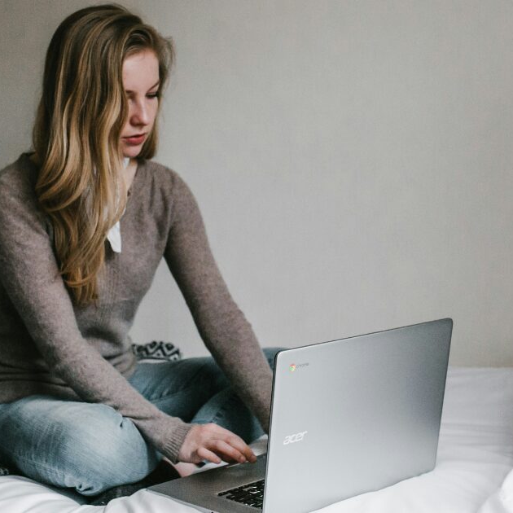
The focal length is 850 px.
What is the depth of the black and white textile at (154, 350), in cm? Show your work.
Edge pixels: (133, 350), (181, 351)
Actual size ~ 10.4 cm
Apparent size = sqrt((181 - 133)**2 + (351 - 350)**2) = 48 px
Distance = focal length * actual size / apparent size = 850 * 10.4 / 48 = 184.2 cm
